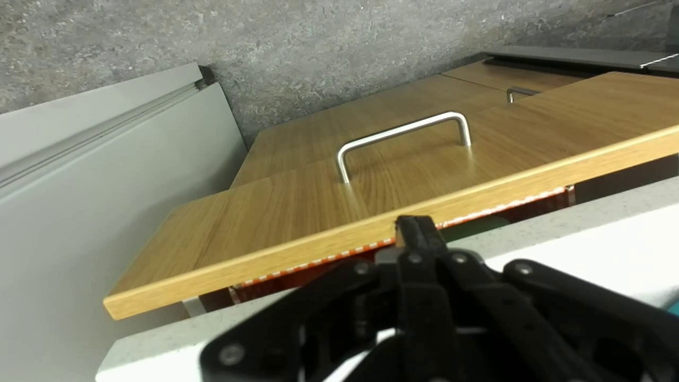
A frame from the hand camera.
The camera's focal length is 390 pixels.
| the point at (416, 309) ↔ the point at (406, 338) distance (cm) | 1.2 |
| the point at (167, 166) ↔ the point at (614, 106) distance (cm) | 53.4 |
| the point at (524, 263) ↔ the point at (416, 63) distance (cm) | 98.0 |
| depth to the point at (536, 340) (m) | 0.083 |
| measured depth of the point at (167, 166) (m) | 0.568 |
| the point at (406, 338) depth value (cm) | 8.4 |
